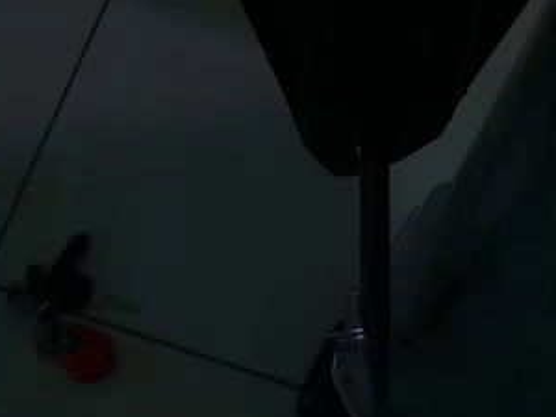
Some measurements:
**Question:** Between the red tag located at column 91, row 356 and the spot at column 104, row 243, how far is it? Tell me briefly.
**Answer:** About 96 mm.

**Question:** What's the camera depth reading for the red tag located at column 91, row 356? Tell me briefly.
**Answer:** Maybe 560 mm.

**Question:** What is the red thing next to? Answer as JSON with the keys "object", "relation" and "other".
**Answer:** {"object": "red thing", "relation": "next to", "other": "blurry dark object"}

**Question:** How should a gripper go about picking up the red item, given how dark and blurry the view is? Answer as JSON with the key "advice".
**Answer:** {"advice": "Approach slowly, get a clearer view first if possible, and grip it gently without catching the thin line nearby."}

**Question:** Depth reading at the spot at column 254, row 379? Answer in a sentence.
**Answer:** It's roughly 574 mm from the lens.

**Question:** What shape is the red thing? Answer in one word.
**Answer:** Round

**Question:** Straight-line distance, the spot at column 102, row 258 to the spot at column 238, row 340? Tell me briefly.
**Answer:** Around 130 mm.

